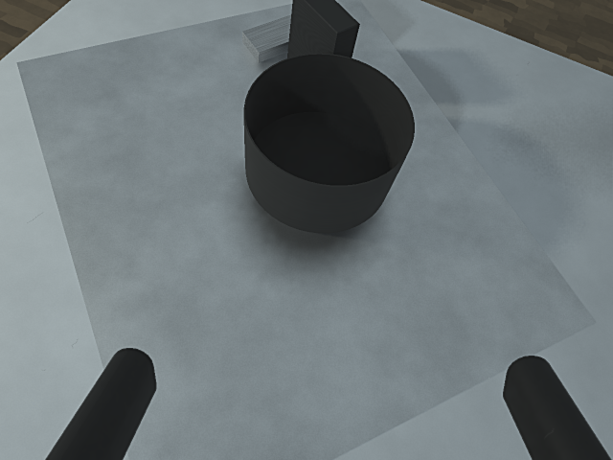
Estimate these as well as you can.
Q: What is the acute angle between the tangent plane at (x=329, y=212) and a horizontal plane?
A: 89 deg.
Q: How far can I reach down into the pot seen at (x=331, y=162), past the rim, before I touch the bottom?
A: 69 millimetres.
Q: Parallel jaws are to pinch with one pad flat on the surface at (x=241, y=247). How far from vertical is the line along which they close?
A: 0 deg.
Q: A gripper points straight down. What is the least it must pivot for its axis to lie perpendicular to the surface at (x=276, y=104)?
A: 89 deg.
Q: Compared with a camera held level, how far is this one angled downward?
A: 61 deg.
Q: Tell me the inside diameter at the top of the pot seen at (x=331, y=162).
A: 131 millimetres.
